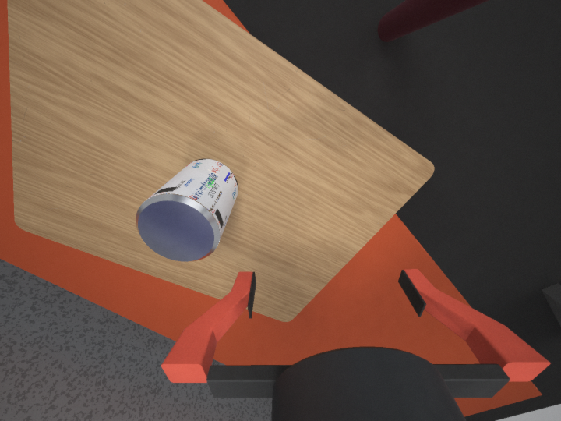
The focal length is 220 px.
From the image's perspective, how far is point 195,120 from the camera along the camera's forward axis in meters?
0.25

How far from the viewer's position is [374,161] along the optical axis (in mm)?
273

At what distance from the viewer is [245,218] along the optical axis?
0.31m

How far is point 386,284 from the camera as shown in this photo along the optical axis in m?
0.38

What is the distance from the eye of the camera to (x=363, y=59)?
2.847 ft

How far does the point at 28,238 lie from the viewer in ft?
1.09

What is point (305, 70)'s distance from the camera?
2.904 feet

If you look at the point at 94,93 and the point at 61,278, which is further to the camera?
the point at 61,278

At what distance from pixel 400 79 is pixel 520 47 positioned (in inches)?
17.95

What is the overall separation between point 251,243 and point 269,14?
0.90 meters

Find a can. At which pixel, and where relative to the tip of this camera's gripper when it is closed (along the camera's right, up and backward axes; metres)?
(188, 211), offset (-0.107, 0.042, -0.040)

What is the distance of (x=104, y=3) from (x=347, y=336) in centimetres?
61.0

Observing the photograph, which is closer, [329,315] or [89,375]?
[329,315]

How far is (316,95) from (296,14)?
0.82 meters

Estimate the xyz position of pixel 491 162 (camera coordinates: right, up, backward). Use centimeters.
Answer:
(105.1, 23.9, -107.9)

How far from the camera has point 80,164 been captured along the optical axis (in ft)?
0.90

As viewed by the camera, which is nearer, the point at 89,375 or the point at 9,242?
the point at 9,242

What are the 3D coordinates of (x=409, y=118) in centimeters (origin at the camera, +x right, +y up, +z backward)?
(58.3, 41.4, -97.8)
